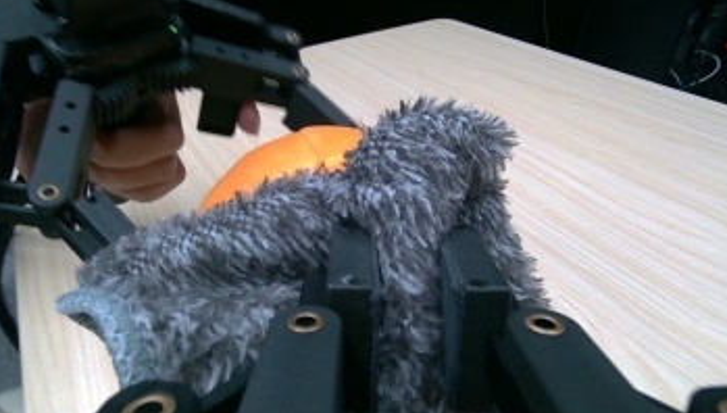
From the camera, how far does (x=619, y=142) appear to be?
393 millimetres

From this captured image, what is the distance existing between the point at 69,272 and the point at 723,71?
2.031 metres

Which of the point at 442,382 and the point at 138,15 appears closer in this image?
the point at 442,382

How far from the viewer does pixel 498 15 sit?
4.564 feet

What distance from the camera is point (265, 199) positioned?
0.318 ft

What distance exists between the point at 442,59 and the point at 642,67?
49.01 inches

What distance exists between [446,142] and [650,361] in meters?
0.196

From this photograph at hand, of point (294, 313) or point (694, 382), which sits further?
point (694, 382)

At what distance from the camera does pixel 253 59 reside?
19.5 cm

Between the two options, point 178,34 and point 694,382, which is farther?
point 694,382

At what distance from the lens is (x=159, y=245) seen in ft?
0.312

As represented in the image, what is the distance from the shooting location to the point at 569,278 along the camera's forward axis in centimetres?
26.6

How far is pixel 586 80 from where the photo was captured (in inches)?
19.97

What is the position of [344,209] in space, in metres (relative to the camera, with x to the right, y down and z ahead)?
(-0.004, 0.001, 0.091)

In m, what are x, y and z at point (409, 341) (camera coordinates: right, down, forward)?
(0.008, 0.025, 0.083)

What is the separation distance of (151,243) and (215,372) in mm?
32

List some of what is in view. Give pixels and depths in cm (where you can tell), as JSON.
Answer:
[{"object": "ball", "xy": [278, 159]}, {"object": "cloth", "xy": [411, 207], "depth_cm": 8.7}]

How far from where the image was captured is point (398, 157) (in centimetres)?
9.3
